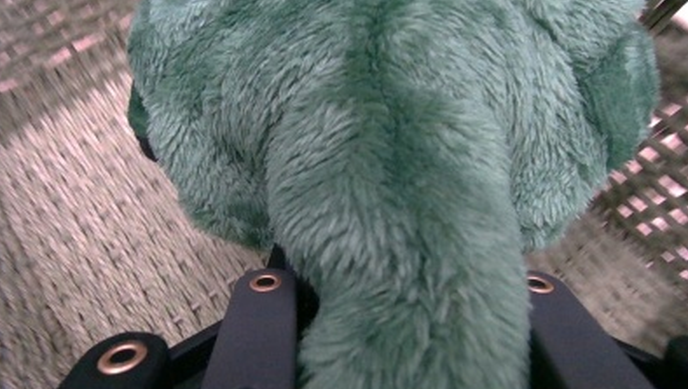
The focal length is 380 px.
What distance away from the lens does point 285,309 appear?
0.070 metres

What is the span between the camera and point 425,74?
7.5cm

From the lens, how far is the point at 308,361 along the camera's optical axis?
2.37 inches

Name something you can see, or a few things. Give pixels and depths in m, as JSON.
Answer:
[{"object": "plush toy", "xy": [393, 164], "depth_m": 0.070}]

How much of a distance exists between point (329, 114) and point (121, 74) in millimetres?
226

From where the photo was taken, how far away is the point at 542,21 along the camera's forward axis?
82mm

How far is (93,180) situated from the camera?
8.55 inches

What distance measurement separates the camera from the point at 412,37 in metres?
0.077

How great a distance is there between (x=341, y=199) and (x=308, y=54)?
0.032 m

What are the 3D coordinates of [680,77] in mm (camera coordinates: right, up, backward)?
(109, 38, -123)

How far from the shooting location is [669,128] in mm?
138

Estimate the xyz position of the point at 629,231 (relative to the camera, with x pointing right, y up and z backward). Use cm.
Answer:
(14.2, -1.8, -18.7)

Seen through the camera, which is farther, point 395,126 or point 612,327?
point 612,327

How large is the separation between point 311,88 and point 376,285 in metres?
0.041

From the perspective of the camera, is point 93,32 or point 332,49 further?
point 93,32

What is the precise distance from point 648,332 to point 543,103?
164mm

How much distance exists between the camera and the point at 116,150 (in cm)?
22.3

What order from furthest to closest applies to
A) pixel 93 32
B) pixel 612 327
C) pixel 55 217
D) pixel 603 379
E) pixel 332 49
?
pixel 93 32
pixel 55 217
pixel 612 327
pixel 332 49
pixel 603 379
